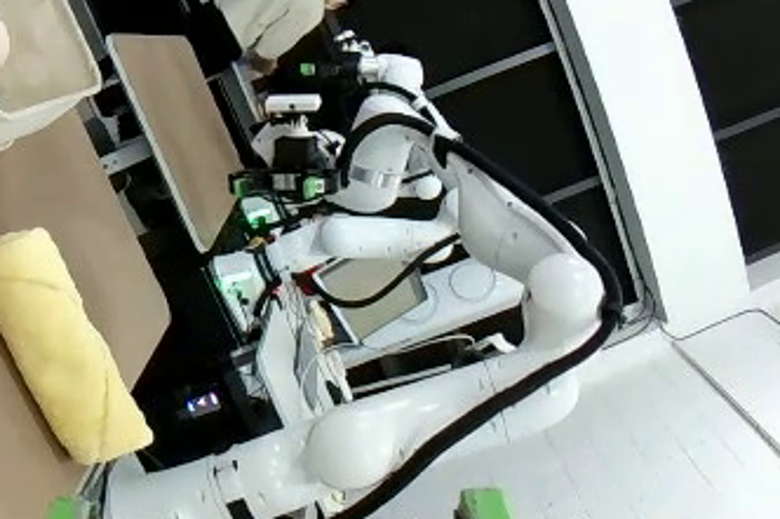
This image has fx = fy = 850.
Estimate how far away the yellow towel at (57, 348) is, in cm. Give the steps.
Physical span: about 21.4 cm
Endpoints: (1, 238), (114, 457)
Apparent span = sqrt((114 - 1)^2 + (457 - 238)^2) = 246 px
Depth = focal length * physical span / apparent span = 850 * 21.4 / 246 = 73.9 cm
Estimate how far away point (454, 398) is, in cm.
101.8
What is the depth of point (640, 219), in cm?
416.2
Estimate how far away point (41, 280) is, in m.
0.701
